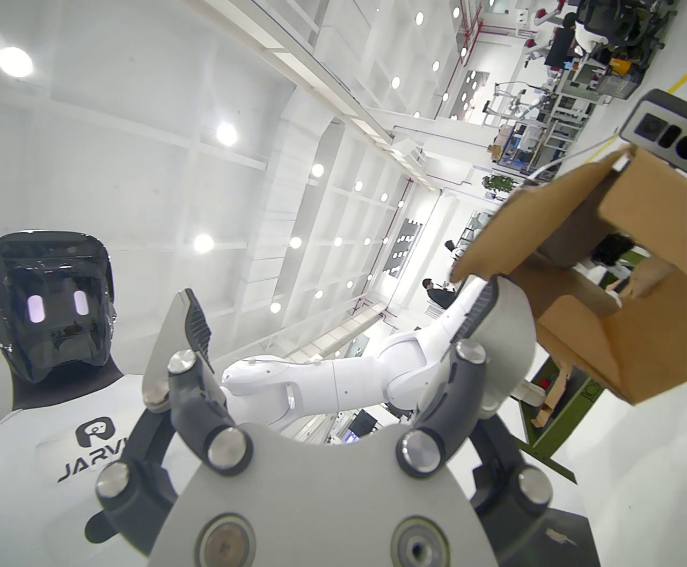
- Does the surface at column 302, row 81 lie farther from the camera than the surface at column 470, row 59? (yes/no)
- no
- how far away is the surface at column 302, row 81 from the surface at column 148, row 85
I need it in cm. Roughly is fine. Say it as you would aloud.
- one hundred eighty-four centimetres
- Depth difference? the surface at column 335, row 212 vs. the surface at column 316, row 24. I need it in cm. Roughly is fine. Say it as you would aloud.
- one hundred seventy-six centimetres
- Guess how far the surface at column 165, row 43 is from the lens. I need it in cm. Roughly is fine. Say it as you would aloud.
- two hundred forty-four centimetres
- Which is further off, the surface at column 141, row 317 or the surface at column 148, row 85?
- the surface at column 141, row 317
